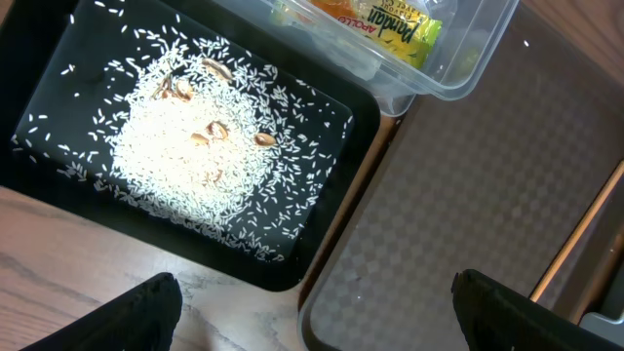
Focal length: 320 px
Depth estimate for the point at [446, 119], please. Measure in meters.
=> Approx. 0.324 meters.
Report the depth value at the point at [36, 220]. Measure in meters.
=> Approx. 0.262 meters.
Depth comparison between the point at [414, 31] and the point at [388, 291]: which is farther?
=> The point at [388, 291].
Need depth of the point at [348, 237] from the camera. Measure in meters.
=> Approx. 0.315 meters.
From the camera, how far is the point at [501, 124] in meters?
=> Approx. 0.338 meters.
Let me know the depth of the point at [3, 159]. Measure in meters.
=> Approx. 0.249 meters.
